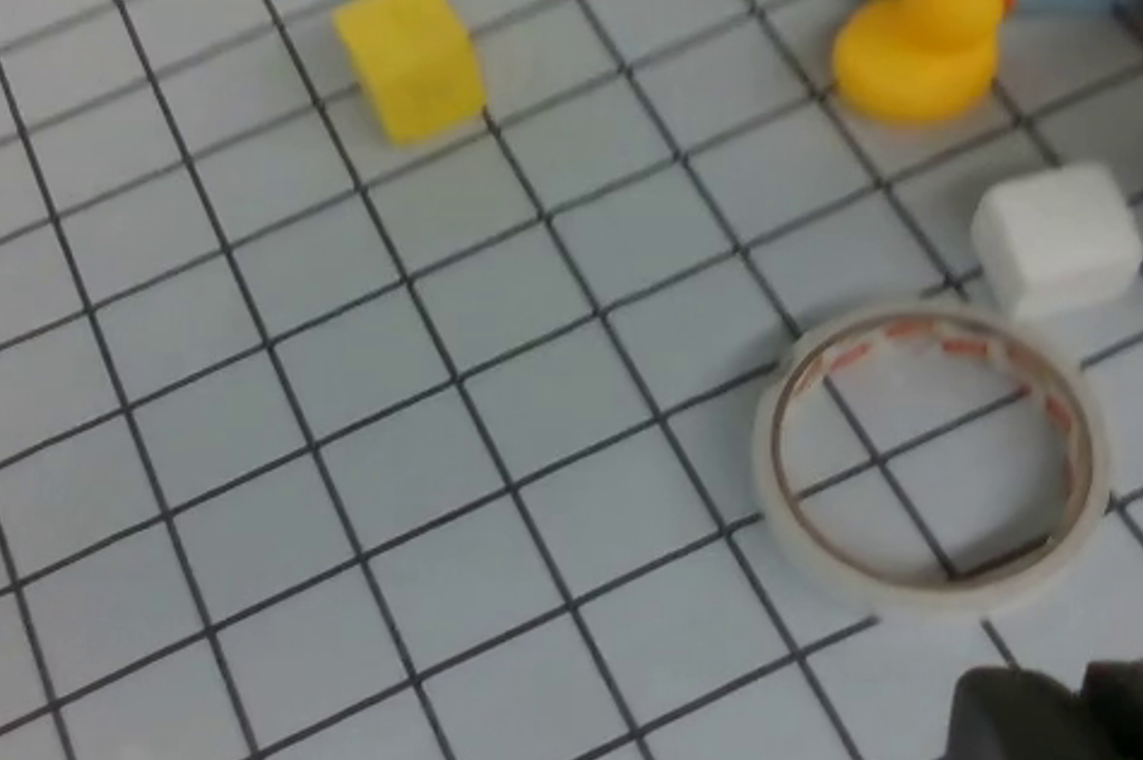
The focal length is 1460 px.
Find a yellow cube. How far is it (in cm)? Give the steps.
Location: (417, 56)
Endpoints: (360, 86), (467, 32)
Size in the image = √((467 − 360)² + (86 − 32)²) = 120 px
Actual size ≈ 3.8 cm
Distance = focal length × actual size / size in the image = 1460 × 3.8 / 120 = 46.2 cm
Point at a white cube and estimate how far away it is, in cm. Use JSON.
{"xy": [1057, 236], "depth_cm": 40.2}
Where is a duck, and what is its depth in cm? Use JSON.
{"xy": [918, 39], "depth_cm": 44.4}
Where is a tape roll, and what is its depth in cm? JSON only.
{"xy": [932, 453], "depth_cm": 40.6}
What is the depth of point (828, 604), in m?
0.389
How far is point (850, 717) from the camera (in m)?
0.378
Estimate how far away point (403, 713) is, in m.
0.396
